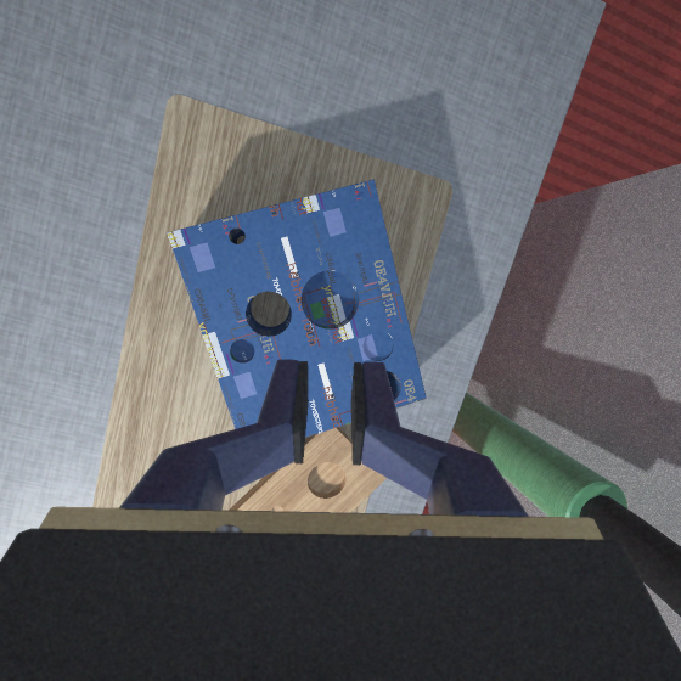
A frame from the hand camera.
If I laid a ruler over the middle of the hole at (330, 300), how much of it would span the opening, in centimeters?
5

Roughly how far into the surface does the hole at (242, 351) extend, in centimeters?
1

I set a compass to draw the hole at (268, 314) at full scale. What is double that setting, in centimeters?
4

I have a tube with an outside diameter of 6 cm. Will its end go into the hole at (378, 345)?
no

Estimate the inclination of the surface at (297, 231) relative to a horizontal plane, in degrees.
0

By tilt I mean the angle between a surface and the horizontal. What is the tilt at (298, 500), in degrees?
0

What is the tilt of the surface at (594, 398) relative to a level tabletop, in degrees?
90

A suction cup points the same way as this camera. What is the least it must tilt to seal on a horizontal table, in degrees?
13

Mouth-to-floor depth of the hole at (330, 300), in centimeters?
2

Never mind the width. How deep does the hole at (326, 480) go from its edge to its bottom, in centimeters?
1

